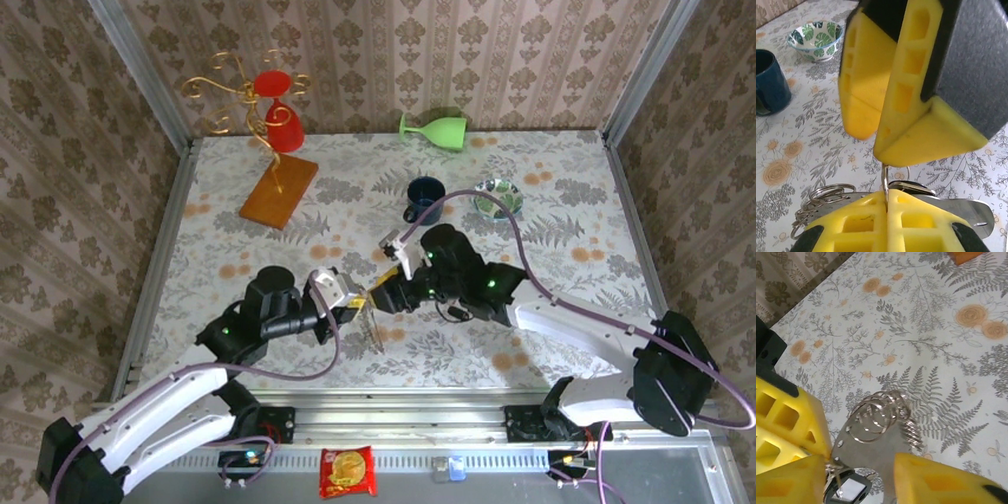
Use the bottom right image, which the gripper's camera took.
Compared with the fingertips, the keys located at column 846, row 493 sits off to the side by 7 mm left.
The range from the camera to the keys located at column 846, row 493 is 118 mm.
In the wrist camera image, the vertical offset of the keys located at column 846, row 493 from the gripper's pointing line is 34 mm down.
